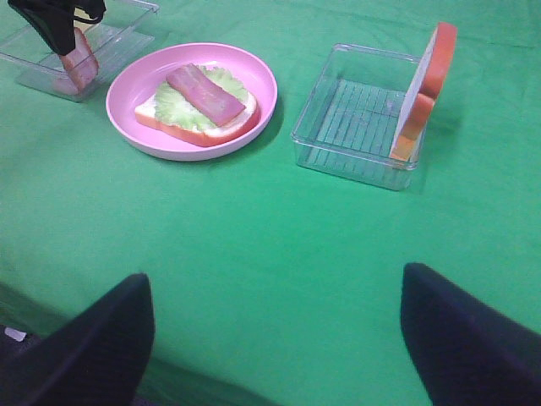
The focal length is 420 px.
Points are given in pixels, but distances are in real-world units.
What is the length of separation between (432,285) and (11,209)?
45.4 cm

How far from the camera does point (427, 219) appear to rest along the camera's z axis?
428 millimetres

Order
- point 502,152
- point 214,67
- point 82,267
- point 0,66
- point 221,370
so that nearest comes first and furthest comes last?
1. point 221,370
2. point 82,267
3. point 502,152
4. point 214,67
5. point 0,66

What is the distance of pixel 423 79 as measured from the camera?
1.291 ft

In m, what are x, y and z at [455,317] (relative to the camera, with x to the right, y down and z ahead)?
(0.039, 0.027, 0.090)

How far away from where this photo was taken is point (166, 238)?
41.5 cm

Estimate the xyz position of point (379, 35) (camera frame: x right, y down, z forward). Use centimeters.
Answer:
(16.6, -23.2, 64.9)

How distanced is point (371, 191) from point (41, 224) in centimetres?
33.9

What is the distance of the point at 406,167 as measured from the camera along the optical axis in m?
0.422

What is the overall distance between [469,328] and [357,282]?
307 mm

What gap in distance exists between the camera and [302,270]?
15.43 inches

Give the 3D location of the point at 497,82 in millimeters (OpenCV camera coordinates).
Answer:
(305, -142, 573)

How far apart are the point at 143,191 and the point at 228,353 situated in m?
0.197

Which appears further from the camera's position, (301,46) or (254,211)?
(301,46)

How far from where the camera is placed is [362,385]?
0.329 m

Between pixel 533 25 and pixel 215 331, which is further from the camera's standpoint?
pixel 533 25

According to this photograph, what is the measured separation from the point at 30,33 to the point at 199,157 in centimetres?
36.7

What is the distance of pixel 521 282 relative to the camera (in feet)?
1.254

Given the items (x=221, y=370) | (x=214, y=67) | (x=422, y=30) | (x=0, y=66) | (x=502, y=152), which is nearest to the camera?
(x=221, y=370)

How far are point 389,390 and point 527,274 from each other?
0.172 m

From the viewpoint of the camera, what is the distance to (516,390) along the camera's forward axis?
0.228 ft

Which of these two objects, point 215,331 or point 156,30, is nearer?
point 215,331

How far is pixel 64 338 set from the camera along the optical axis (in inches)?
3.29
